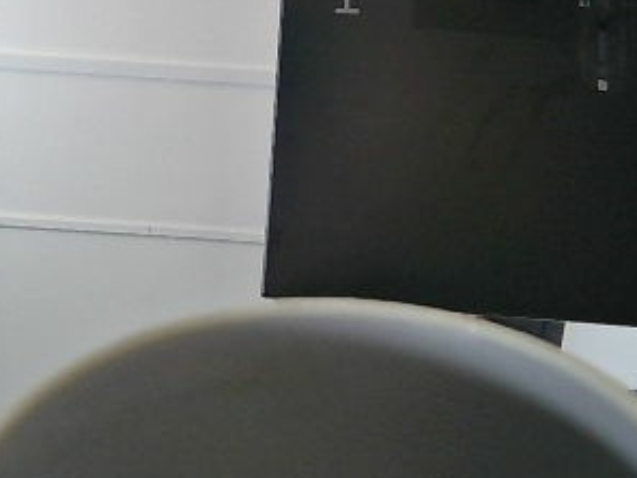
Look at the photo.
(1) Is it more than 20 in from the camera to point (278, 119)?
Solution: yep
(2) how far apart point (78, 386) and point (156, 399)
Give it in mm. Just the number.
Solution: 13
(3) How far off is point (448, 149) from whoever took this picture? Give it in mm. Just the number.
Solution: 746
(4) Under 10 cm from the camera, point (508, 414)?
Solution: nope
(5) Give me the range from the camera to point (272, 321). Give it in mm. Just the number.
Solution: 145
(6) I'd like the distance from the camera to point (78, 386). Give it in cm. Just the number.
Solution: 12.8
